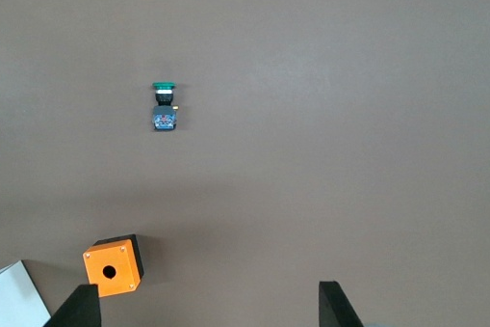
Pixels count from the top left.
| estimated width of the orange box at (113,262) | 87 mm |
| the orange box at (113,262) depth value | 602 mm |
